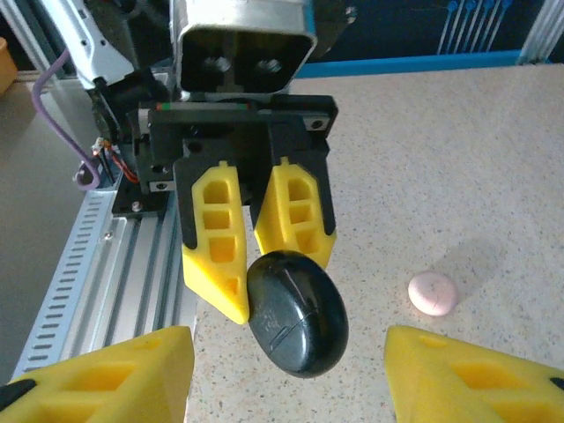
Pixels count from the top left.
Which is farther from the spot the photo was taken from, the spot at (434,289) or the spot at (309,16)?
the spot at (434,289)
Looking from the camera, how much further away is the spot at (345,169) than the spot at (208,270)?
14.8 inches
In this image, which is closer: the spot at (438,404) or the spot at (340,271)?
the spot at (438,404)
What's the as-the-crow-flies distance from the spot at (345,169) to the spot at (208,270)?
15.9 inches
